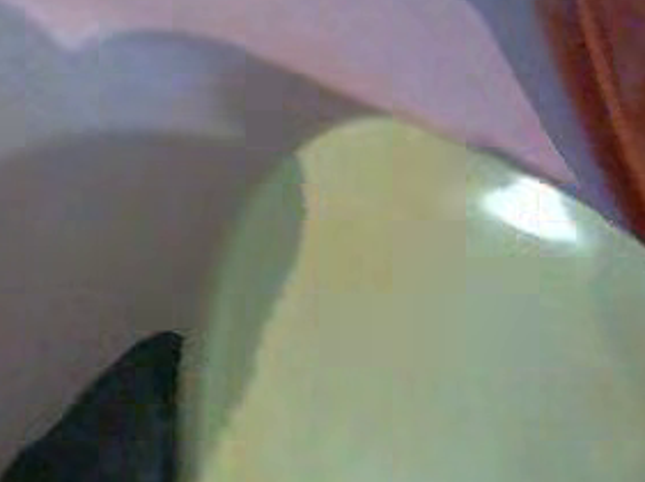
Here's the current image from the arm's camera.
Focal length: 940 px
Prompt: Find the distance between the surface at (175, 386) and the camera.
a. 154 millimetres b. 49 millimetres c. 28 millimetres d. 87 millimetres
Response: d. 87 millimetres

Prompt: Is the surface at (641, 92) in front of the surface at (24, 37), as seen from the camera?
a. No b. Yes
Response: a. No

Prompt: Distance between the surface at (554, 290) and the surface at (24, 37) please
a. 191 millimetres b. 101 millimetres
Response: b. 101 millimetres

